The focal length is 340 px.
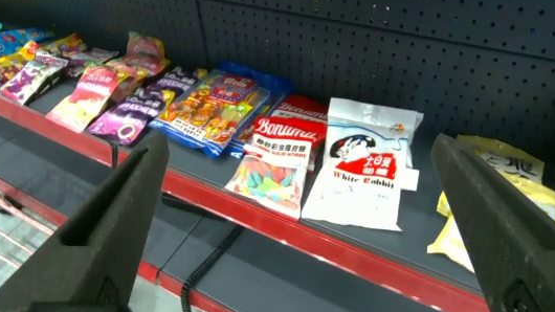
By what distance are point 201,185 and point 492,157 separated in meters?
0.480

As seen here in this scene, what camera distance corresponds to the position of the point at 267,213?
524 mm

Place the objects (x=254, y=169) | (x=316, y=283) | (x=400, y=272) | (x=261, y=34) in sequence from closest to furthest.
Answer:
(x=400, y=272) < (x=254, y=169) < (x=261, y=34) < (x=316, y=283)

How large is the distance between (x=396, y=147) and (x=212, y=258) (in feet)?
1.885

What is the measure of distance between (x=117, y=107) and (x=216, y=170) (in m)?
0.277

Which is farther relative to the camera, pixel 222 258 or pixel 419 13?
pixel 222 258

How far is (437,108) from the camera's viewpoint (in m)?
0.627

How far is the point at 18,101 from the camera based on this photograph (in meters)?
0.734

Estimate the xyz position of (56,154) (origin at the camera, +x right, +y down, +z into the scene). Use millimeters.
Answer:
(-757, -5, 1164)

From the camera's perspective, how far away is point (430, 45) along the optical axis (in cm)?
55.9

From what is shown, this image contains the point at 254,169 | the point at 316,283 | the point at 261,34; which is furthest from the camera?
the point at 316,283

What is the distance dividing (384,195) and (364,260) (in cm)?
9.9

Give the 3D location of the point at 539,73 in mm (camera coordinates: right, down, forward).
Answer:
(392, -123, 519)

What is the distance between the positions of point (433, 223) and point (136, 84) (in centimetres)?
64.6

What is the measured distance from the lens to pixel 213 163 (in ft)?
1.944

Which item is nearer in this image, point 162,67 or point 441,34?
point 441,34

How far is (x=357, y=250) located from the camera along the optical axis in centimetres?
48.2

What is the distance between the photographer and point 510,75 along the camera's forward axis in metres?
0.539

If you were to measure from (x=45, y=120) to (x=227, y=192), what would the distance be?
443 millimetres

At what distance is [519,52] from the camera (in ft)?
1.681

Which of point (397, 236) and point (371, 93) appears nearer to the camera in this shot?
point (397, 236)

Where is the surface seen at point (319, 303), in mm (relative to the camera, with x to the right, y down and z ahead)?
(102, 354, 823)

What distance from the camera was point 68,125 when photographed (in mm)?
677
